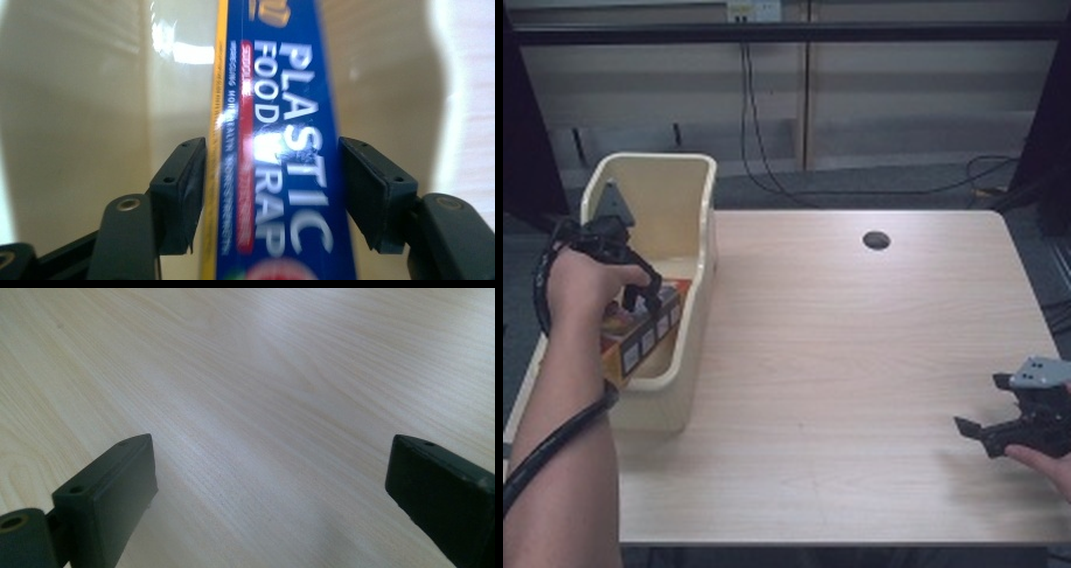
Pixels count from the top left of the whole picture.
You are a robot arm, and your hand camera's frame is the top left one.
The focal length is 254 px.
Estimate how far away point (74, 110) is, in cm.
11.5
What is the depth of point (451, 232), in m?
0.06
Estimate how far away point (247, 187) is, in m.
0.09
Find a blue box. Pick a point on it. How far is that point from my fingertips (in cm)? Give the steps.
Where the fingertips would meet: at (269, 156), depth ≈ 11.4 cm
Blue box: at (280, 175), depth ≈ 8.9 cm
Forward = object depth − fingertip depth = 8.9 − 11.4 = -2.5 cm
Right of the fingertips ≈ 0.2 cm
Down from the fingertips ≈ 0.5 cm
Distance = √(forward² + right² + down²) = √((-2.5)² + 0.2² + 0.5²) = 2.6 cm
